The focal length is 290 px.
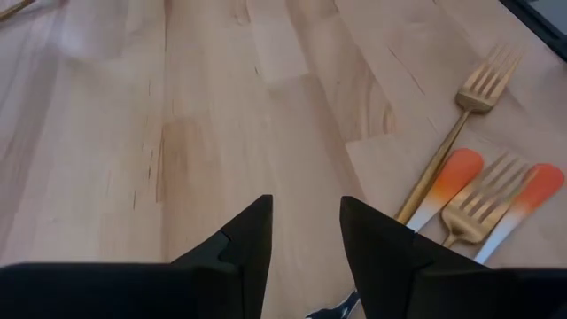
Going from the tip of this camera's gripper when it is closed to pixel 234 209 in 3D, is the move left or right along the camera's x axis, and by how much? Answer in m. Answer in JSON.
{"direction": "left", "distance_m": 0.045}

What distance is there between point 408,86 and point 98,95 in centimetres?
28.1

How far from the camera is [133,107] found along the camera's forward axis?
256 millimetres

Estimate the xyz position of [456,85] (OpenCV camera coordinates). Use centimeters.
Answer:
(14.1, -6.3, 23.4)

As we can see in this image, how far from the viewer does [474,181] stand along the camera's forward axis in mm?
189

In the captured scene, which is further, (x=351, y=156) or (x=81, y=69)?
(x=81, y=69)

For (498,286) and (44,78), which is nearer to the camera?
(498,286)

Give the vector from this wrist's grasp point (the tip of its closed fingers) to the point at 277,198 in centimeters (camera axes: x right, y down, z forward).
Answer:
(-1.5, 0.6, 8.9)

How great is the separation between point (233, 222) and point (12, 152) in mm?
274

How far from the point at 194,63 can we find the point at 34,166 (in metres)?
0.161

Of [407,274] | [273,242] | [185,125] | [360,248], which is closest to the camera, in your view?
[407,274]

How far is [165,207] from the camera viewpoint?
20.3cm

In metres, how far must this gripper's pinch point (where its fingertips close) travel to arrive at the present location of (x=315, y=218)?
0.082

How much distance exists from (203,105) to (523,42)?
0.940 ft

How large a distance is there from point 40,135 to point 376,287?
0.303 m

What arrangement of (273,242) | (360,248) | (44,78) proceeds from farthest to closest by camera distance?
(44,78), (273,242), (360,248)

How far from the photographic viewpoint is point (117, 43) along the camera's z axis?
0.308 metres

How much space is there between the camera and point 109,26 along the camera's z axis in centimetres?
32.6

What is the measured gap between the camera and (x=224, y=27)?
0.992 feet

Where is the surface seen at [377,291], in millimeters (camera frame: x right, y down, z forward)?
(24, 34, 75)

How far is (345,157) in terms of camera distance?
0.210 m

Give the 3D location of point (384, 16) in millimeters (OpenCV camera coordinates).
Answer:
(99, -146, 286)

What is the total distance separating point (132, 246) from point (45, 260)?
0.197 ft

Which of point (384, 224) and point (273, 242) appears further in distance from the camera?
point (273, 242)

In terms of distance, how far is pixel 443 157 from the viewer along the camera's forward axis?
19.9 cm

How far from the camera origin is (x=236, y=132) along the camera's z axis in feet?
0.756

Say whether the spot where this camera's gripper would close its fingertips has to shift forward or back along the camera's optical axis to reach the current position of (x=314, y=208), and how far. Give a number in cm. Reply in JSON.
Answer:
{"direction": "forward", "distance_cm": 8.3}
